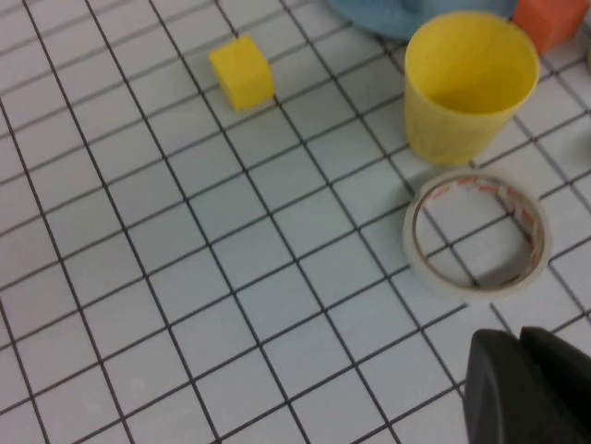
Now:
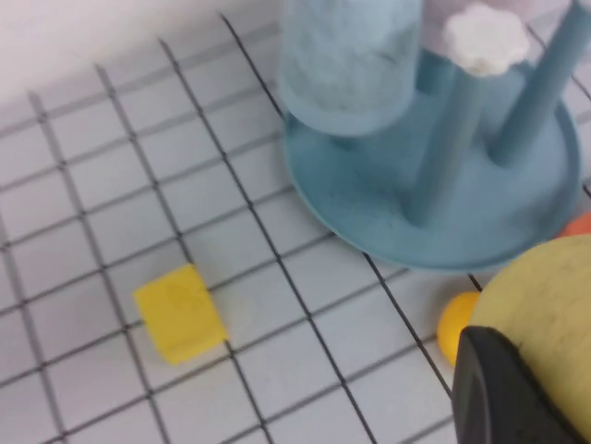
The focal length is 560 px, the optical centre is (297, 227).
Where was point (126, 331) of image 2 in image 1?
[202, 94]
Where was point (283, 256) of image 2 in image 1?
[313, 41]
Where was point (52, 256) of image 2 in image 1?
[143, 48]
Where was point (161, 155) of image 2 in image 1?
out of view
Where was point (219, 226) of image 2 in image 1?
[263, 22]
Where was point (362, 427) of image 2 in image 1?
[373, 143]
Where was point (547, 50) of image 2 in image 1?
out of view
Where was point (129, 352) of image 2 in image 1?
[206, 106]
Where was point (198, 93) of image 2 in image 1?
out of view
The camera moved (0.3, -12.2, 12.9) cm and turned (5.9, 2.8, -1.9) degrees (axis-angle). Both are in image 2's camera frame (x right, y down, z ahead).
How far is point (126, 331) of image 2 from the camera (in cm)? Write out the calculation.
In image 1: (202, 94)
Lens distortion: small
With the camera's turn undone = (202, 94) rotated by (-5.9, -2.8, 1.9) degrees = (179, 149)
Shift in y = 149 - 331 = -182 px
Pixels from centre = 149 - 227 = -78 px
Depth = (focal length * move down - pixels from centre * move ahead) / shift = (560 * (-12.2) - (-78) * 12.9) / (-182) = (-6832 - (-1006.2)) / (-182) = -5825.8 / (-182) = 32.0 cm
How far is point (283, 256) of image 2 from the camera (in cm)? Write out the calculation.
In image 1: (313, 41)
Lens distortion: small
With the camera's turn undone = (313, 41) rotated by (-5.9, -2.8, 1.9) degrees = (291, 103)
Shift in y = 103 - 256 = -153 px
Pixels from centre = 103 - 227 = -124 px
Depth = (focal length * move down - pixels from centre * move ahead) / shift = (560 * (-12.2) - (-124) * 12.9) / (-153) = (-6832 - (-1599.6)) / (-153) = -5232.4 / (-153) = 34.2 cm
